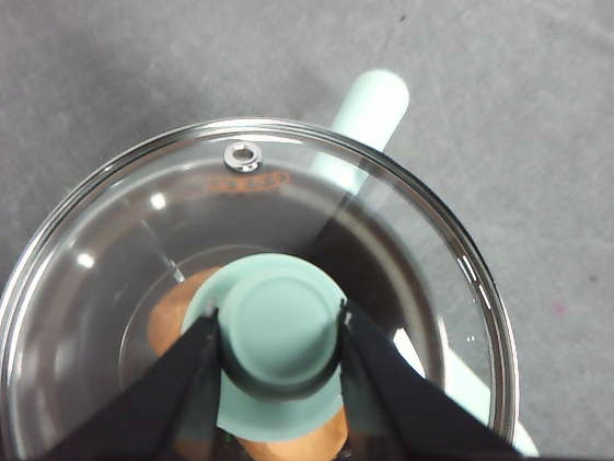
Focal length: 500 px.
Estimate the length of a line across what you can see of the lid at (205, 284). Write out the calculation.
Actual size ≈ 15.3 cm
Endpoints: (5, 293), (487, 273)
Size in pixels = √((487 - 5)² + (293 - 273)²) = 482 px
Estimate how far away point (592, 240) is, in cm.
36.7
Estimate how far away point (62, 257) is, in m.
0.159
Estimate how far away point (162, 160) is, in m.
0.172
